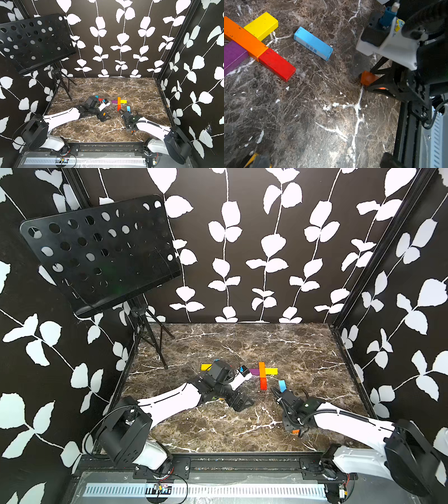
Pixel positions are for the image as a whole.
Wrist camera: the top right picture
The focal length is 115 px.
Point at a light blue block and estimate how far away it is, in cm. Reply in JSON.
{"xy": [313, 43], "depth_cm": 24.8}
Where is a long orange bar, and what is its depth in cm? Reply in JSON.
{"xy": [240, 36], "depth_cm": 20.0}
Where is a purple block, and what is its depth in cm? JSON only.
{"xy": [224, 59], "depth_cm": 18.0}
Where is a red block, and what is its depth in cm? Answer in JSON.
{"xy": [276, 64], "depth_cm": 20.6}
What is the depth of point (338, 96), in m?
0.245
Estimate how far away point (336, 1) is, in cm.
34.8
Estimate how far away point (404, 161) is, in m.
0.248
